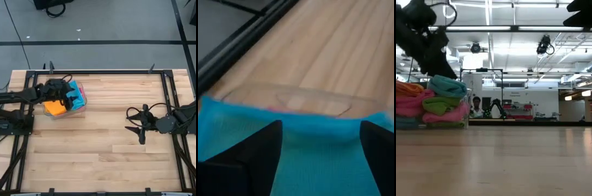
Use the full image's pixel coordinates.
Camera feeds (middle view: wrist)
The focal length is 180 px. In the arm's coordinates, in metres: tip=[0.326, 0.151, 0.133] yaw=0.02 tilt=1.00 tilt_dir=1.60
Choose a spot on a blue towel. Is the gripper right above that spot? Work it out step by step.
Blue towel: at (318, 149)
Where the gripper would land: (320, 178)
Error right in the image ≈ -0.001 m
Error up in the image ≈ 0.033 m
Image right, in the arm's axes = (cos(yaw), sin(yaw)) = (cos(0.02), sin(0.02)) = (1.000, 0.020)
Image up, in the arm's axes = (-sin(yaw), cos(yaw)) = (-0.020, 1.000)
Move = error right · image right + error up · image up = -0.001 · (1.000, 0.020) + 0.033 · (-0.020, 1.000) = (-0.002, 0.033) m
New position = tip + move = (0.326, 0.151) + (-0.002, 0.033) = (0.324, 0.184) m
Distance to move = √((-0.002)² + 0.033²) = 0.033 m
Lined up (within 0.02 m)? 0.033 ≥ 0.02, so no
